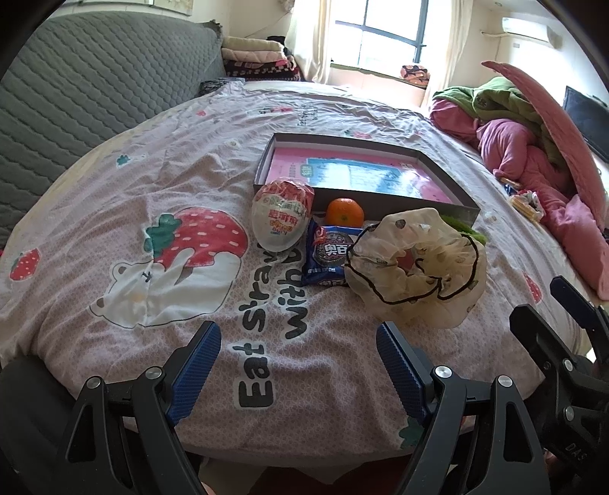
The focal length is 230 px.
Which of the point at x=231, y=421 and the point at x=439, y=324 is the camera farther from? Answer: The point at x=439, y=324
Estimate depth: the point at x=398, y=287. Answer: 165 mm
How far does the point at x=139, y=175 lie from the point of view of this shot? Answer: 309 mm
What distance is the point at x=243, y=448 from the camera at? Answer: 117 mm
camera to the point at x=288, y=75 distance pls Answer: 1504 mm
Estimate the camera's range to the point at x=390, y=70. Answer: 2066 mm
